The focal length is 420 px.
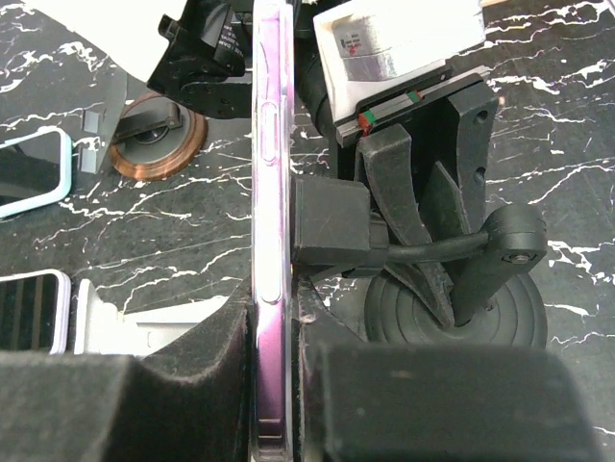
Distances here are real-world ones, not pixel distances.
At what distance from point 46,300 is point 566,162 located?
0.407 meters

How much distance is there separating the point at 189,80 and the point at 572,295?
28.5 centimetres

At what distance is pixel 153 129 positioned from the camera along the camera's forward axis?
357 millimetres

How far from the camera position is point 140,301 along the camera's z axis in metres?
0.317

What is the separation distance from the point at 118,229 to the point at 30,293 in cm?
8.2

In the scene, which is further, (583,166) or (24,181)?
(24,181)

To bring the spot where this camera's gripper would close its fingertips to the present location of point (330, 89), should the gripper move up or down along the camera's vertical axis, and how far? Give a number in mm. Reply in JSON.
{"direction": "up", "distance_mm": 81}

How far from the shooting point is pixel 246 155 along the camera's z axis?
353 millimetres

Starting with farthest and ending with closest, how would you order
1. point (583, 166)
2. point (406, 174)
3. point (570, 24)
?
1. point (570, 24)
2. point (583, 166)
3. point (406, 174)

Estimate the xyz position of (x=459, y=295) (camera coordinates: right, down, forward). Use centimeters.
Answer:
(7.8, 3.3, 21.4)

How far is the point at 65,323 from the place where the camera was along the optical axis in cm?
31.3

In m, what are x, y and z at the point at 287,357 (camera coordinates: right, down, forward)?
(-0.005, 0.032, 0.104)

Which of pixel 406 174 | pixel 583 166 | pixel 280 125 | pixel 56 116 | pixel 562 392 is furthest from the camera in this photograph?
pixel 56 116

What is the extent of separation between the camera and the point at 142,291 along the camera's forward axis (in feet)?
1.051

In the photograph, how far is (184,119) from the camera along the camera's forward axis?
366mm

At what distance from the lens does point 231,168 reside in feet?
1.149

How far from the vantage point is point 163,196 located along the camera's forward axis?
35.0 cm

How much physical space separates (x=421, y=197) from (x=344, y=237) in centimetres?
12.8

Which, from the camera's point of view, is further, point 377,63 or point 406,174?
point 406,174

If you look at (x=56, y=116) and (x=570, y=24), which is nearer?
(x=570, y=24)

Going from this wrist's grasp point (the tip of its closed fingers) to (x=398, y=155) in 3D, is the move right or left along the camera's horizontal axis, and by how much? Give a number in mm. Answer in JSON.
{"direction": "right", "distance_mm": 51}

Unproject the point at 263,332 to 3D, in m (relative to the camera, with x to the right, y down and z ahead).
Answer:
(-0.011, 0.026, 0.106)

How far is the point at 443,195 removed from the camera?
0.225m

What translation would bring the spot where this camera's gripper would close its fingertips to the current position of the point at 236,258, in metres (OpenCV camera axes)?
(-0.043, 0.002, 0.169)

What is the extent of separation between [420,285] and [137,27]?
0.227 metres

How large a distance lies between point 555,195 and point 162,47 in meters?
0.284

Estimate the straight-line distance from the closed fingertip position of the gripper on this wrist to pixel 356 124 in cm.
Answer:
8.9
